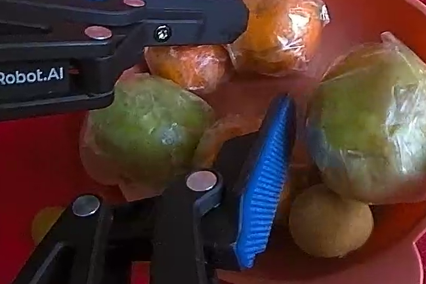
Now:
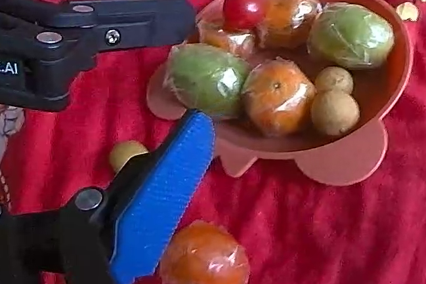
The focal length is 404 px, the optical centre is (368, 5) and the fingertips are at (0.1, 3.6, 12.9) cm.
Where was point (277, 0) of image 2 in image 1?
[256, 3]
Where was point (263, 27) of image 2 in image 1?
[235, 47]
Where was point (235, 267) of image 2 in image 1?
out of view
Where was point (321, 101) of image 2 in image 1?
[311, 203]
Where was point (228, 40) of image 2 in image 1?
[183, 67]
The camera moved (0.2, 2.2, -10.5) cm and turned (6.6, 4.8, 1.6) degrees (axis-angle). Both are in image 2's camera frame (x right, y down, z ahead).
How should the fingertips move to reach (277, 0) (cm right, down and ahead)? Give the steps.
Same point in image 1: (256, 3)
Lens distortion: small
With the camera's turn undone = (256, 3) rotated by (-6.6, -4.8, -1.6) degrees = (218, 54)
Parallax in x = 218 - 277 = -59 px
Pixels from centre = 218 - 368 = -150 px
Depth = (focal length * move right - pixels from centre * move ahead) / parallax = (404 * 0.2 - (-150) * (-10.5)) / (-59) = (80.8 - 1575) / (-59) = -1494.2 / (-59) = 25.3 cm
Right of the camera ≈ -5.9 cm
Down from the camera ≈ -0.3 cm
Offset = (right, down, depth) - fingertips = (-5.9, -0.3, 25.3) - (0.1, 3.6, 12.9) = (-6.0, -3.9, 12.4) cm
Would the fingertips close on that exact spot? no
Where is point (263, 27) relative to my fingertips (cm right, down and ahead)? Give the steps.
Same point in image 1: (235, 47)
Lens distortion: small
With the camera's turn undone = (235, 47) rotated by (-6.6, -4.8, -1.6) degrees = (195, 101)
Parallax in y = 101 - 27 = 74 px
Pixels from centre = 101 - 5 = 96 px
Depth = (focal length * move down - pixels from centre * move ahead) / parallax = (404 * 2.2 - 96 * (-10.5)) / 74 = (888.8 - (-1008)) / 74 = 1896.8 / 74 = 25.6 cm
Right of the camera ≈ -6.9 cm
Down from the camera ≈ 1.4 cm
Offset = (right, down, depth) - fingertips = (-6.9, 1.4, 25.6) - (0.1, 3.6, 12.9) = (-7.0, -2.2, 12.7) cm
Would the fingertips close on that exact spot? no
